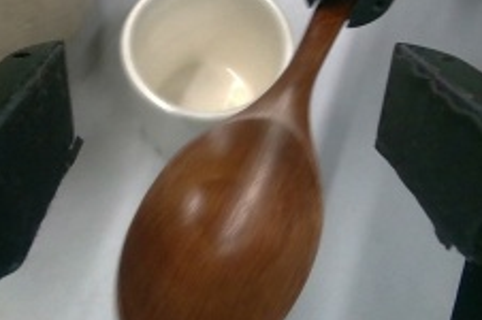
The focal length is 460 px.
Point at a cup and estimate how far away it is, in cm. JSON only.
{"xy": [207, 43], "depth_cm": 22.4}
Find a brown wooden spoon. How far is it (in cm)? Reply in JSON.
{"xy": [225, 227], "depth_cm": 10.1}
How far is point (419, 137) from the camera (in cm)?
9.5
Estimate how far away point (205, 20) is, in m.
0.205
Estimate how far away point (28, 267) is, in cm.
20.7
